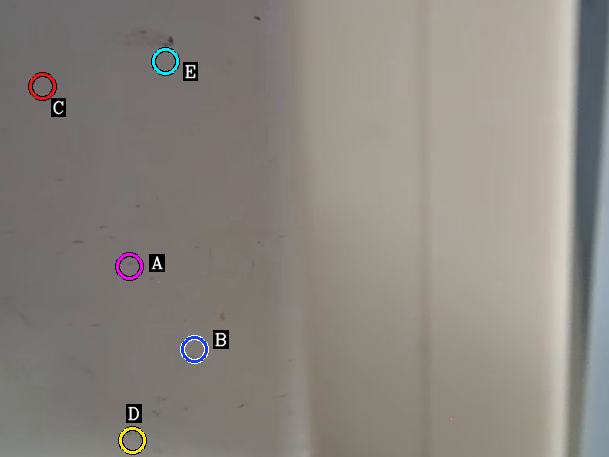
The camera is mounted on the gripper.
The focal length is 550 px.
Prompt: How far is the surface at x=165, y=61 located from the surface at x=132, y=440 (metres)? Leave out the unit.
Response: 0.099

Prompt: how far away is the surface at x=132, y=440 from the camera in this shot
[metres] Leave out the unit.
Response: 0.168

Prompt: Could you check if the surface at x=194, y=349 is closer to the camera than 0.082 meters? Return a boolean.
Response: False

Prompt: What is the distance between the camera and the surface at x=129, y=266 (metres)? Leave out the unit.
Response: 0.168

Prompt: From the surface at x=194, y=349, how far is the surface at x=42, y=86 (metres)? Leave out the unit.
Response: 0.073

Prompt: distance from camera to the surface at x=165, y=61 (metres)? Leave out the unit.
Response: 0.172

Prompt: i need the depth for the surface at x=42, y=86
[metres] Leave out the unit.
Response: 0.158

